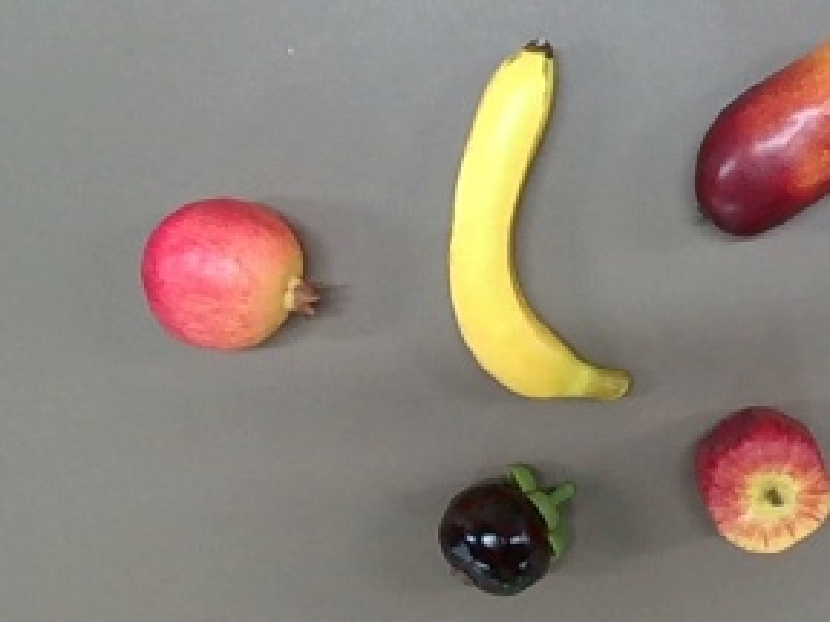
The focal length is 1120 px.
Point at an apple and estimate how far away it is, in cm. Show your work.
Location: (762, 473)
Opposite edges: (732, 416), (795, 543)
Apparent size = √((795 - 732)² + (543 - 416)²) = 142 px
Actual size ≈ 6.9 cm
Distance = focal length · actual size / apparent size = 1120 · 6.9 / 142 = 54.4 cm
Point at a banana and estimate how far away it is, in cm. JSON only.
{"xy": [511, 344], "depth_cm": 57.2}
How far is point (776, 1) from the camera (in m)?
0.57
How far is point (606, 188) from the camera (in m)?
0.59
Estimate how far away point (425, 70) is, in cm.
58.3
